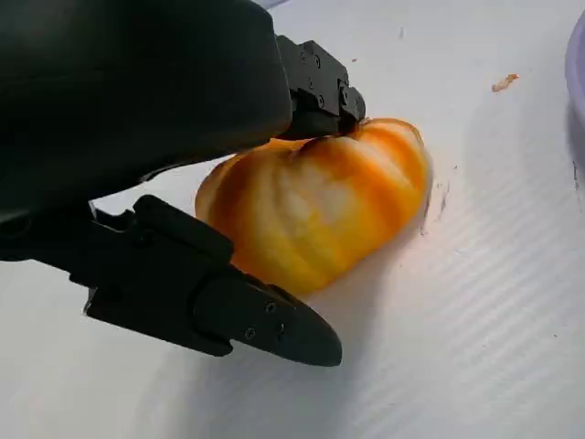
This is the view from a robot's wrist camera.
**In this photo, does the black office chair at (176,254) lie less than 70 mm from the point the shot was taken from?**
I can't spot any black office chair.

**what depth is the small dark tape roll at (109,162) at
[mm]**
I can't see the small dark tape roll here.

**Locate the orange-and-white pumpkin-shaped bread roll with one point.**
(315,215)

